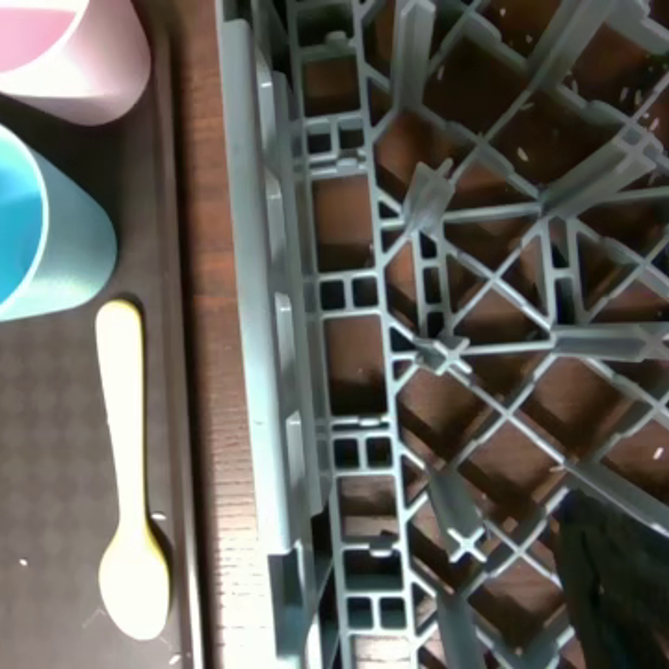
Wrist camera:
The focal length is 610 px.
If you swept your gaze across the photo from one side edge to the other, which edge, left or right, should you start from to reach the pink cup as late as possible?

Right

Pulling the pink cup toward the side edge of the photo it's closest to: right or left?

Left

